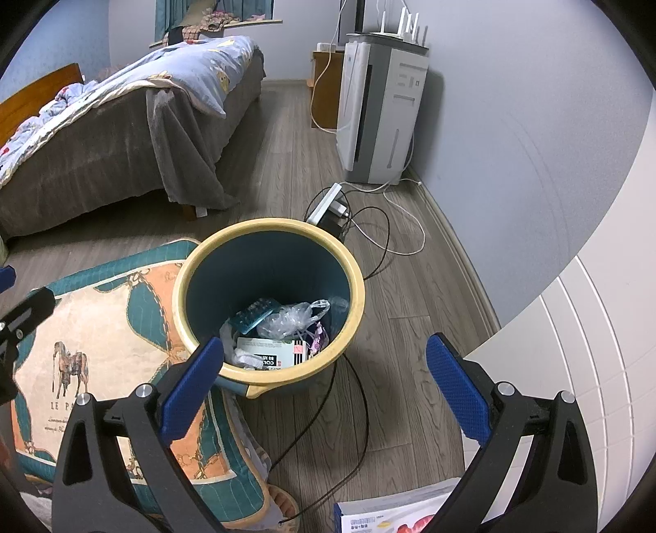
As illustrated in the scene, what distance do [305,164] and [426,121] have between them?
55.3cm

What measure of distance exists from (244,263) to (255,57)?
5.651ft

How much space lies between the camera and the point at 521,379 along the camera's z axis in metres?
0.28

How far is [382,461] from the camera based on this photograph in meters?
0.39

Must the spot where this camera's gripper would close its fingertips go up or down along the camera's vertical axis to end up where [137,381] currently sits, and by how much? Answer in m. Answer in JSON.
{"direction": "down", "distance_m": 0.112}

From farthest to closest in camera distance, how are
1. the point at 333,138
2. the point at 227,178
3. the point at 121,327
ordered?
the point at 333,138
the point at 227,178
the point at 121,327

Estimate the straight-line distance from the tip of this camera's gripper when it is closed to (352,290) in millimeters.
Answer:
205

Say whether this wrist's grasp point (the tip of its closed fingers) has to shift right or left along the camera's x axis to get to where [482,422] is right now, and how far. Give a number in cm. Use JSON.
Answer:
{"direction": "right", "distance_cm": 4.9}

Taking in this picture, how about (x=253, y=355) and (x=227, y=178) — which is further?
(x=227, y=178)

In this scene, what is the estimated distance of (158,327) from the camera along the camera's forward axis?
0.944 ft

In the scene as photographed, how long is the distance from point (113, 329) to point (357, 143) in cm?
91.0

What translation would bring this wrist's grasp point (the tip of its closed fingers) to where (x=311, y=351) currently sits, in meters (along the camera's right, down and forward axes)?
(-0.025, 0.117, 0.322)

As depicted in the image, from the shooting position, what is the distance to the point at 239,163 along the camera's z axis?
1.04 meters

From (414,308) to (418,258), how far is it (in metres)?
0.18

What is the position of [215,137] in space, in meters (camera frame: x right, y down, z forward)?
(-0.404, -0.483, 0.777)

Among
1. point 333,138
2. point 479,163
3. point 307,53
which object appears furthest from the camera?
point 307,53

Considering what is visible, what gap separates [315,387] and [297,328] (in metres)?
0.15

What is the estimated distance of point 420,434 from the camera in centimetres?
41.9

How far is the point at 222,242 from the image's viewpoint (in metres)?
0.37

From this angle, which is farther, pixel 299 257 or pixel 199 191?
pixel 199 191

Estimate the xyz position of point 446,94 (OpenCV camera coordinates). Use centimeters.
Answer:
(40.6, -58.2, 62.2)

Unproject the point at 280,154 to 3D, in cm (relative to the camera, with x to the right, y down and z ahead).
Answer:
(-21.1, -54.5, 111.0)

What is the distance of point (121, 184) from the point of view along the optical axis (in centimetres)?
59.8

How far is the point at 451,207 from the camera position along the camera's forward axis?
0.72m

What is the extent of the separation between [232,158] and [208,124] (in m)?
0.38

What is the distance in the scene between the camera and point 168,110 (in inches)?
18.61
